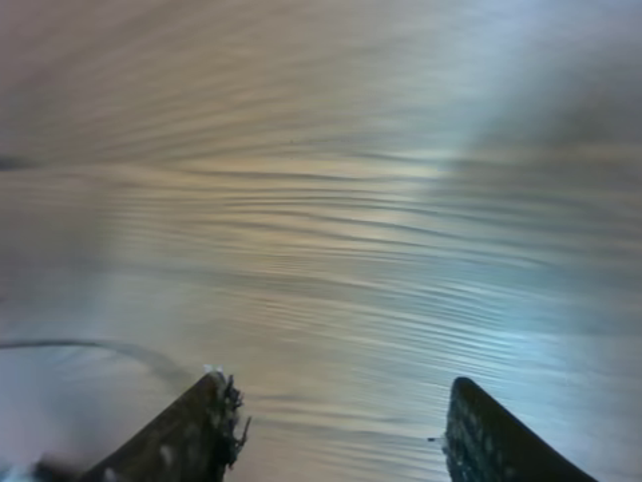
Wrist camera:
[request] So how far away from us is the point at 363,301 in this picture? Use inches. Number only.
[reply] 9.0
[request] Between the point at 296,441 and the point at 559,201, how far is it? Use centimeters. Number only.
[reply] 23.4
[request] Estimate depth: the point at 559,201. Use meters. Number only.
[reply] 0.168
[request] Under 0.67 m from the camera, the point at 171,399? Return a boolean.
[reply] true
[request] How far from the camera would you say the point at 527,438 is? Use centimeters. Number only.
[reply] 6.4
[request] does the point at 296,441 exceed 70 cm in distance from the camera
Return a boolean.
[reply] false
